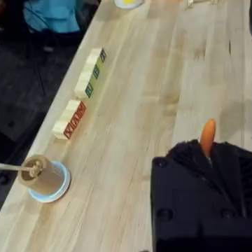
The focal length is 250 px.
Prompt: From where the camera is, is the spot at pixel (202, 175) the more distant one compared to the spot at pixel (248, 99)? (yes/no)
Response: no

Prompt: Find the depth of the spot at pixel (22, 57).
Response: 2348 millimetres

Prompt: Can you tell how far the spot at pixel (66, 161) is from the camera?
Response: 546 millimetres

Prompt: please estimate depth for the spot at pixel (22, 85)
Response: 2131 millimetres

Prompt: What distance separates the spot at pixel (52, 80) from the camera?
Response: 2069 millimetres

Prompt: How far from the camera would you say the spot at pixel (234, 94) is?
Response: 528 millimetres

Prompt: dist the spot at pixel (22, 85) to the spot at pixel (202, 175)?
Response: 2197 millimetres

